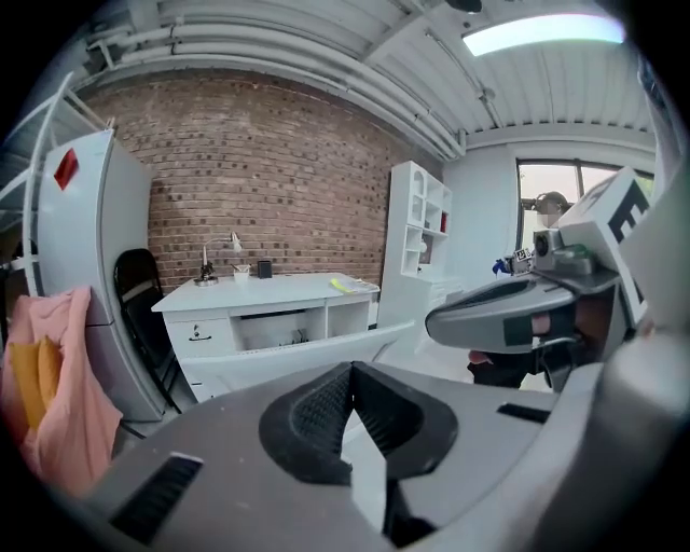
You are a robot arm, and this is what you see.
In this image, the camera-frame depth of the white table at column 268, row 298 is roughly 30.3 in.
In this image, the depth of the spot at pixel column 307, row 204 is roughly 49.9 in.
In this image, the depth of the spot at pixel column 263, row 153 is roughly 38.5 in.
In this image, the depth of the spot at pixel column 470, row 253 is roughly 78.4 in.
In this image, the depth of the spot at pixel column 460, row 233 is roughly 82.1 in.
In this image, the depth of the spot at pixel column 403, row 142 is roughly 64.6 in.
